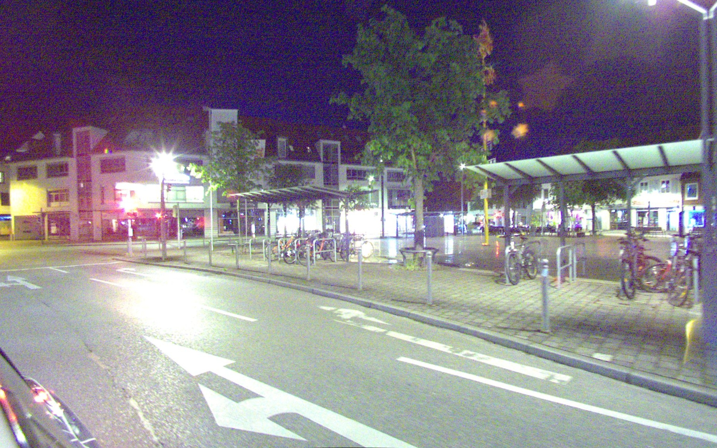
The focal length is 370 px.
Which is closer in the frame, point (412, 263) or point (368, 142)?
point (368, 142)

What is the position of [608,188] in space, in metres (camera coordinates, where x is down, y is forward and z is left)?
(-3.13, 35.18, -24.17)

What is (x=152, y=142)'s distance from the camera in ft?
143

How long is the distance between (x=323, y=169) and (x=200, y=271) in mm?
42808

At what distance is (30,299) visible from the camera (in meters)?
8.19

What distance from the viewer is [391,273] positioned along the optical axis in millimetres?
10063

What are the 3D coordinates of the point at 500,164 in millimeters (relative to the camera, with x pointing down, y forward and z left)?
(-1172, 7717, -3052)

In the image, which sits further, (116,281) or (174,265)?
(174,265)

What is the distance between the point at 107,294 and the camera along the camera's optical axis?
8.72 m

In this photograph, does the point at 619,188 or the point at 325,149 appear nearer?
the point at 619,188

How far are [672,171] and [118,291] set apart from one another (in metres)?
12.1

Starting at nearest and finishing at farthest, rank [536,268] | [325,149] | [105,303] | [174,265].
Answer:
[105,303]
[536,268]
[174,265]
[325,149]

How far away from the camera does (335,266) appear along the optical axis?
12182 millimetres

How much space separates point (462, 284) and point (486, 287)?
0.63 meters

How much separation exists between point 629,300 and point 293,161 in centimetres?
4896

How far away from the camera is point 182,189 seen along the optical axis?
45265mm

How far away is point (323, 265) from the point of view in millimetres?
12557

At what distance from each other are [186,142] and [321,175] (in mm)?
18394

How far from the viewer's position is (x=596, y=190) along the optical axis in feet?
119

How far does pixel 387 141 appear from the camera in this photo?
994 centimetres

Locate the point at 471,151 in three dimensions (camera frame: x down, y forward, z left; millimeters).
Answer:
(-1961, 10541, -3349)

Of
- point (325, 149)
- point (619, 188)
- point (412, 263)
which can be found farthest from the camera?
point (325, 149)

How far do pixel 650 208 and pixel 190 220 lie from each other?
58129mm
